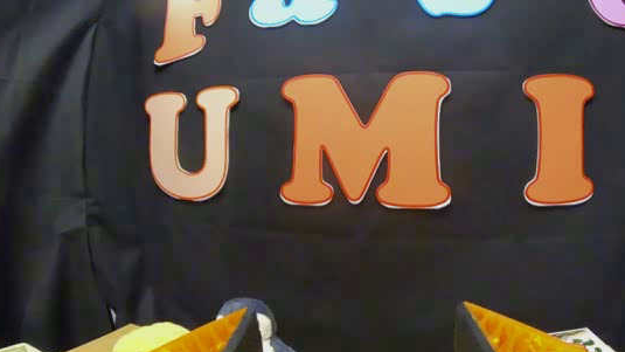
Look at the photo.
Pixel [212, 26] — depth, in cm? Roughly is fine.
94 cm
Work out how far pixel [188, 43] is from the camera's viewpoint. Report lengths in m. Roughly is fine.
0.97 m
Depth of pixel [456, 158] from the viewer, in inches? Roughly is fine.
28 in
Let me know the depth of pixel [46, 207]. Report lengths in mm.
965 mm
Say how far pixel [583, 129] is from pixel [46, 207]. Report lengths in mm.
1418 mm
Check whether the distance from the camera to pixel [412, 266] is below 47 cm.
nope
